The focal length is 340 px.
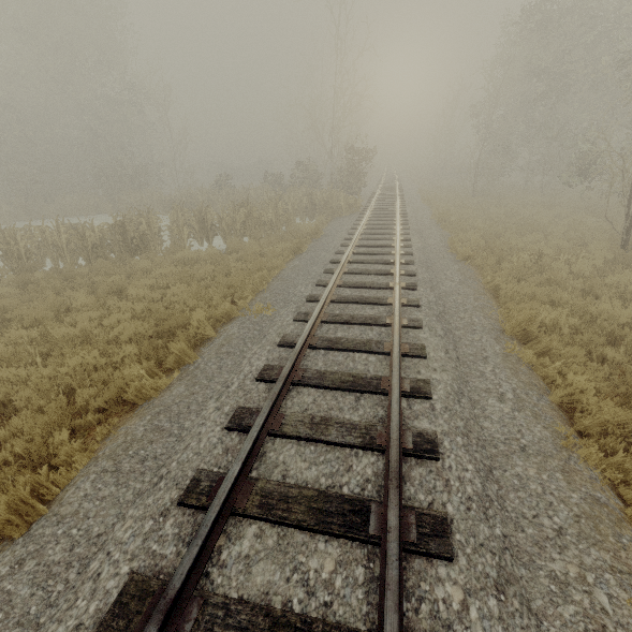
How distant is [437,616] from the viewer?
2428mm

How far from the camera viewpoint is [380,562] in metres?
2.69

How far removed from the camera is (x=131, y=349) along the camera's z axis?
6.37 meters

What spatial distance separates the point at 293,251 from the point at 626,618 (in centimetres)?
1247

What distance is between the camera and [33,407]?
541cm

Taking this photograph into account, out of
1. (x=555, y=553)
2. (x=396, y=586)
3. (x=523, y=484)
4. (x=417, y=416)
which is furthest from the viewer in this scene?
(x=417, y=416)

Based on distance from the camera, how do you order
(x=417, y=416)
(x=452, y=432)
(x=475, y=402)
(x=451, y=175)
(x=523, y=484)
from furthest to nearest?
(x=451, y=175)
(x=475, y=402)
(x=417, y=416)
(x=452, y=432)
(x=523, y=484)

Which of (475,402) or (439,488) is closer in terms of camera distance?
(439,488)

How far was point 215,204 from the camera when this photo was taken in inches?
1034

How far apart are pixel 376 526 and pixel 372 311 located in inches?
186

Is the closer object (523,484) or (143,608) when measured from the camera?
(143,608)

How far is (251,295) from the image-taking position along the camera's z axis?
8550 millimetres

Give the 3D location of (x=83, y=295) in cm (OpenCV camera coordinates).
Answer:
(-620, -54, 901)

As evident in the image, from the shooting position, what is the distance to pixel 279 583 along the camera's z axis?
8.67 ft

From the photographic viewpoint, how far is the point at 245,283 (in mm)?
9683

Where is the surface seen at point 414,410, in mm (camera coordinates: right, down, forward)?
(1263, 1215, 4414)

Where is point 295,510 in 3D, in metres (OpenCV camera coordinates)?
(-0.19, 1.80, 3.14)

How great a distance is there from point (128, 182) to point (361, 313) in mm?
31022

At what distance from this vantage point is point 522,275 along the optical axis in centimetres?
994

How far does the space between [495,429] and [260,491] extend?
2.94 meters

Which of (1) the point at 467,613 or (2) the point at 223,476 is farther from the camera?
(2) the point at 223,476

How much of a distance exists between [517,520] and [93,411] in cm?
586
